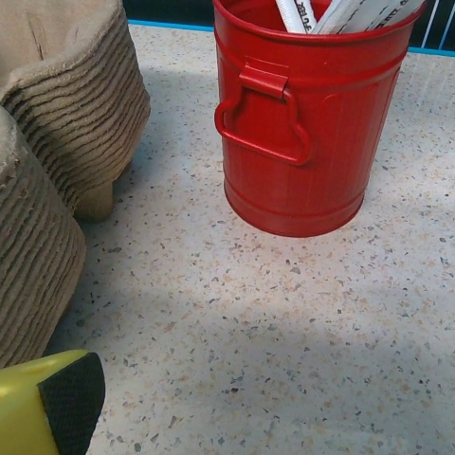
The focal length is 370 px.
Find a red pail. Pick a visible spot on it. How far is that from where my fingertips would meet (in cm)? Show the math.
Where the fingertips would meet: pixel (281, 369), depth ≈ 9.3 cm
Red pail: pixel (303, 123), depth ≈ 15.4 cm
Ahead = object depth − fingertip depth = 15.4 − 9.3 = 6.1 cm
Right of the fingertips ≈ 1.0 cm
Down from the fingertips ≈ -7.9 cm
Straight-line distance = √(ahead² + right² + down²) = √(6.1² + 1.0² + (-7.9)²) = 10.0 cm
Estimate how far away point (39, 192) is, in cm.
12.1
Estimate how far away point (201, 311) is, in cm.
18.5
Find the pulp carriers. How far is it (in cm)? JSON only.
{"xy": [28, 171], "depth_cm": 11.5}
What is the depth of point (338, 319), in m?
0.18
